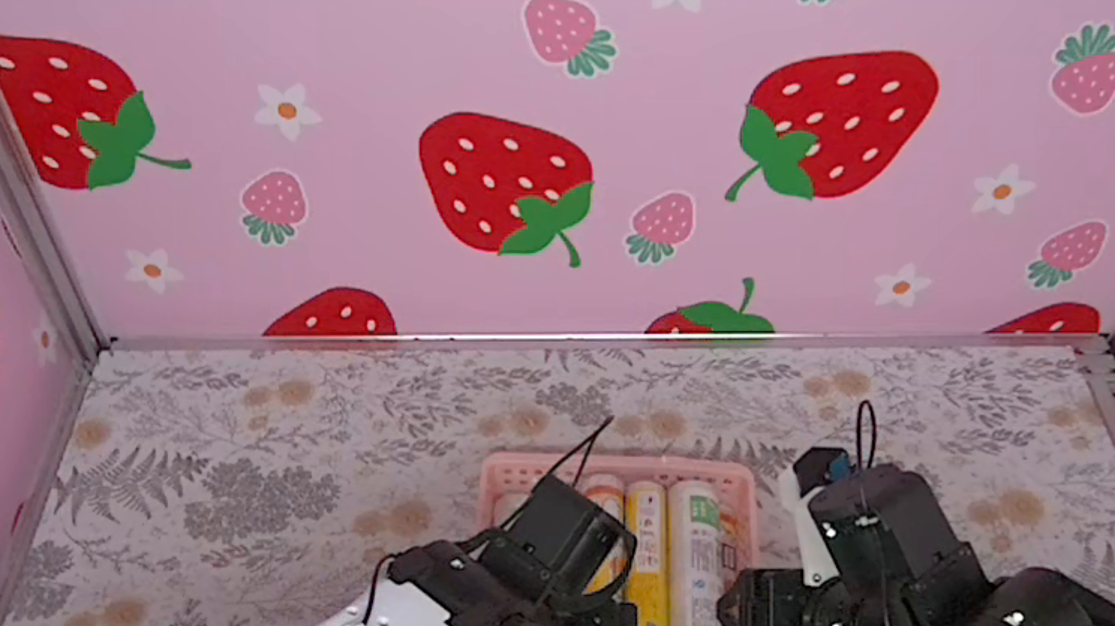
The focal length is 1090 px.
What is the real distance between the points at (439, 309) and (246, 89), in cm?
31.6
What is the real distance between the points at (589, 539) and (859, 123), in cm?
59.7
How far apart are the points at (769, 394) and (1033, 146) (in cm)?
35.9
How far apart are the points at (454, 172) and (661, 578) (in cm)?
46.4
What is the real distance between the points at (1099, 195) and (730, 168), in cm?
38.5
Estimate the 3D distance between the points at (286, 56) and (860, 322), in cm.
68.8
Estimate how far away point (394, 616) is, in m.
0.586
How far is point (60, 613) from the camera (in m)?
1.021
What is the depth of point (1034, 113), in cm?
106.4
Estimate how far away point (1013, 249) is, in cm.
118.4
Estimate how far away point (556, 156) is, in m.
1.094
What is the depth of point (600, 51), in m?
1.012
